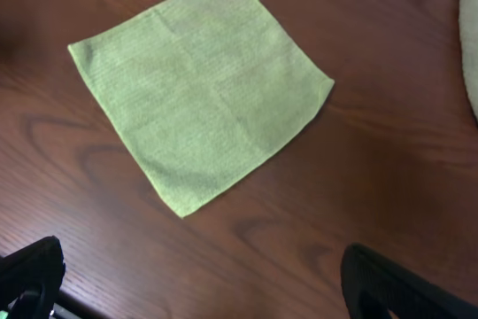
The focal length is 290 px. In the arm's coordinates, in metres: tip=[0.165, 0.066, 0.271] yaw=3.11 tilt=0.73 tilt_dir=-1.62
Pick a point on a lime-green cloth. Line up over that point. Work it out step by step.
Lime-green cloth: pixel (207, 85)
Going straight down, the gripper lands at: (196, 251)
Offset right in the picture ~ 0.013 m
Offset up in the picture ~ 0.233 m
Picture right, in the arm's axes = (cos(yaw), sin(yaw)) = (cos(3.11), sin(3.11)) = (-1.000, 0.032)
Picture up, in the arm's axes = (-sin(yaw), cos(yaw)) = (-0.032, -1.000)
Move = offset right * picture right + offset up * picture up = 0.013 * (-1.000, 0.032) + 0.233 * (-0.032, -1.000) = (-0.020, -0.233) m
Goal = tip + move = (0.165, 0.066) + (-0.020, -0.233) = (0.145, -0.167) m
Distance to move = sqrt((-0.020)**2 + (-0.233)**2) = 0.234 m
Lined up before the move (within 0.02 m)? 0.234 >= 0.02, so no
